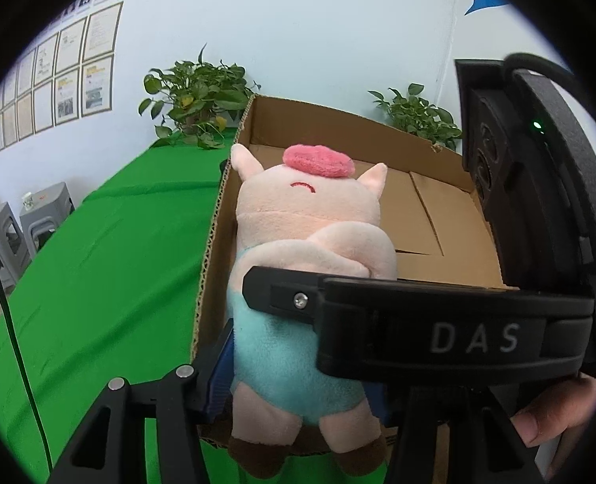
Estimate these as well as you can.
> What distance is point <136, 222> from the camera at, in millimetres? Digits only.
334
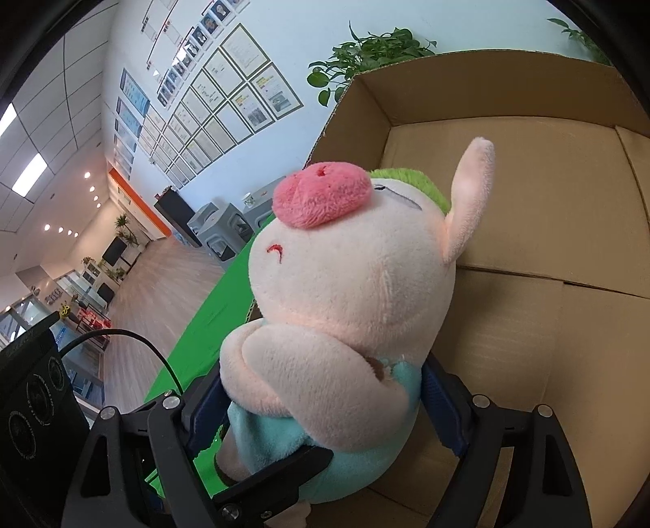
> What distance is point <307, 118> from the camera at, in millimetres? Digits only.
1092
